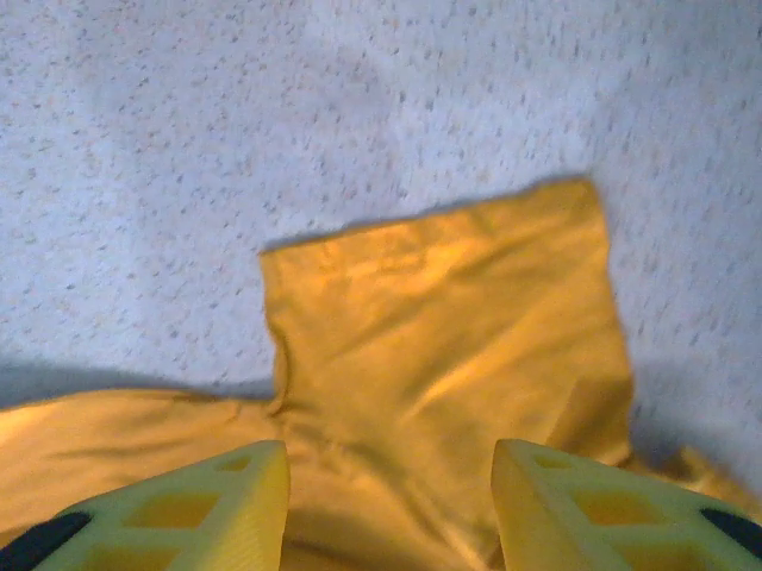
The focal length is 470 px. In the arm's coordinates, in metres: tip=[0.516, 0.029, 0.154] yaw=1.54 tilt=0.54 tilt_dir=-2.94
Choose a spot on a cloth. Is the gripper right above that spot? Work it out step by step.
Cloth: pixel (437, 336)
Going straight down, the gripper lands at: (427, 378)
Offset right in the image ≈ 0.005 m
Offset up in the image ≈ 0.020 m
Image right, in the arm's axes = (cos(yaw), sin(yaw)) = (cos(1.54), sin(1.54)) = (0.031, 1.000)
Image up, in the arm's axes = (-sin(yaw), cos(yaw)) = (-1.000, 0.031)
Move = offset right × image right + offset up × image up = 0.005 × (0.031, 1.000) + 0.020 × (-1.000, 0.031) = (-0.020, 0.006) m
Goal = tip + move = (0.516, 0.029) + (-0.020, 0.006) = (0.496, 0.035) m
Length of the move = √((-0.020)² + 0.006²) = 0.021 m
Lined up (within 0.02 m)? 0.021 ≥ 0.02, so no
